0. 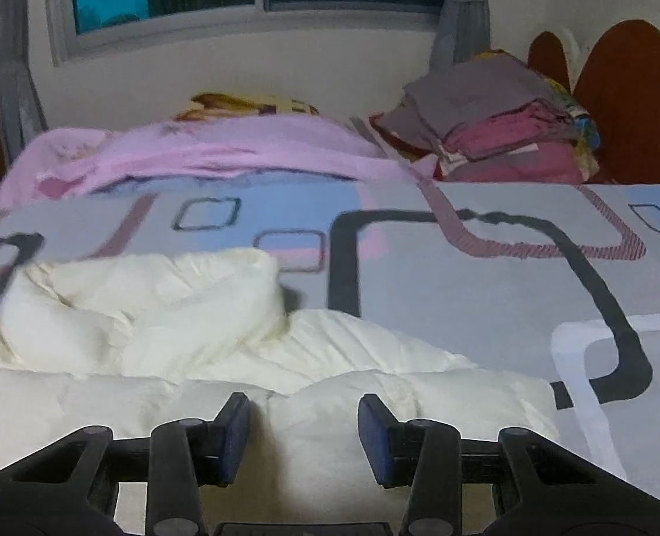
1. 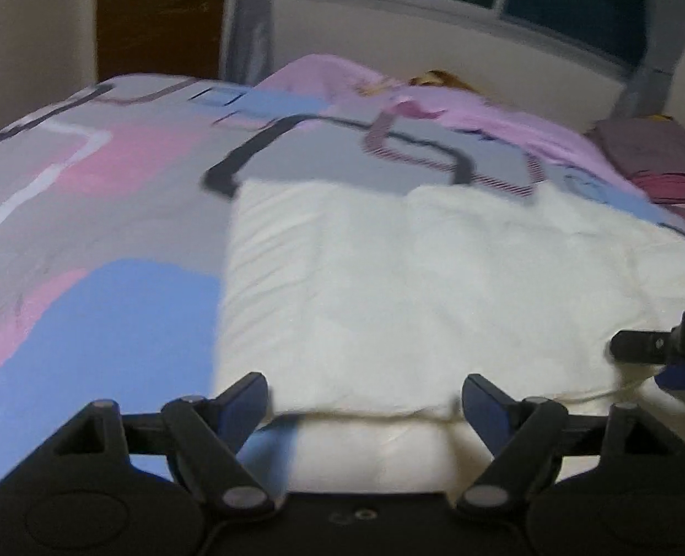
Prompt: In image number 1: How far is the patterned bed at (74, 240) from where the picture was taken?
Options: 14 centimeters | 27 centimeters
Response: 27 centimeters

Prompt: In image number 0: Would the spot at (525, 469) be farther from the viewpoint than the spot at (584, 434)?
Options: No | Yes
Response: No

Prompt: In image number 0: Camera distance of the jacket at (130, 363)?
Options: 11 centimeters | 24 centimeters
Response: 24 centimeters

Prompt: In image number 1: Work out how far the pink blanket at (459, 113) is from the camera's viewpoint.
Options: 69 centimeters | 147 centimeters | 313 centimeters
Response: 69 centimeters

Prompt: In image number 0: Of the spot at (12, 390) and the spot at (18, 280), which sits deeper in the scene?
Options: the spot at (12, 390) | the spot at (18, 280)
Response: the spot at (18, 280)

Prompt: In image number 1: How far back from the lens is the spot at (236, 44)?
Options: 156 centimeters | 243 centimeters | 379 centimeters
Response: 156 centimeters

